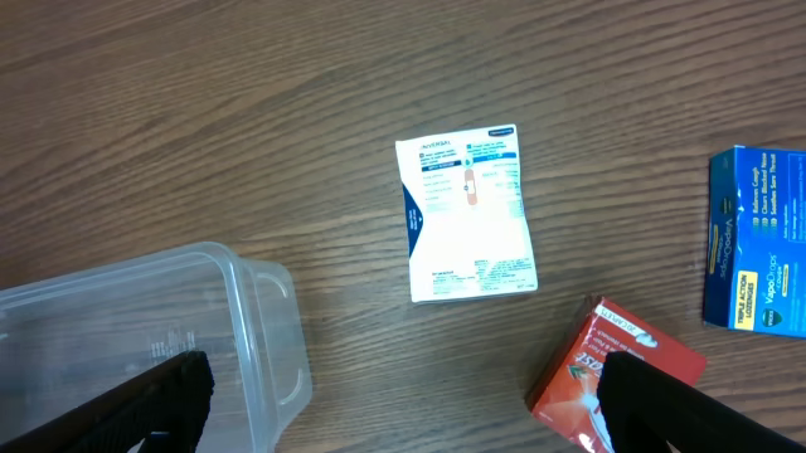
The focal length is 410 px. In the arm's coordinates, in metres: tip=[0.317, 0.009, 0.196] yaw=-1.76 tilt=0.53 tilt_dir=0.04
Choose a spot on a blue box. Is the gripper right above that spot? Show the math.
Blue box: pixel (757, 237)
Where the gripper would land: (435, 302)
Error right in the image ≈ 0.194 m
Error up in the image ≈ 0.042 m
Image right, in the arm's axes = (cos(yaw), sin(yaw)) = (cos(-1.76), sin(-1.76)) = (-0.188, -0.982)
Image up, in the arm's axes = (-sin(yaw), cos(yaw)) = (0.982, -0.188)
Move = error right × image right + error up × image up = 0.194 × (-0.188, -0.982) + 0.042 × (0.982, -0.188) = (0.005, -0.198) m
New position = tip + move = (0.317, 0.009) + (0.005, -0.198) = (0.322, -0.189) m
Distance to move = √(0.005² + (-0.198)²) = 0.198 m
Lined up (within 0.02 m)? 0.198 ≥ 0.02, so no
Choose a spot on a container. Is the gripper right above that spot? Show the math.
Container: pixel (96, 322)
Where the gripper would land: (435, 302)
Error right in the image ≈ -0.287 m
Error up in the image ≈ -0.026 m
Image right, in the arm's axes = (cos(yaw), sin(yaw)) = (cos(-1.76), sin(-1.76)) = (-0.188, -0.982)
Image up, in the arm's axes = (-sin(yaw), cos(yaw)) = (0.982, -0.188)
Move = error right × image right + error up × image up = -0.287 × (-0.188, -0.982) + (-0.026) × (0.982, -0.188) = (0.028, 0.287) m
New position = tip + move = (0.317, 0.009) + (0.028, 0.287) = (0.345, 0.296) m
Distance to move = √(0.028² + 0.287²) = 0.288 m
Lined up (within 0.02 m)? 0.288 ≥ 0.02, so no
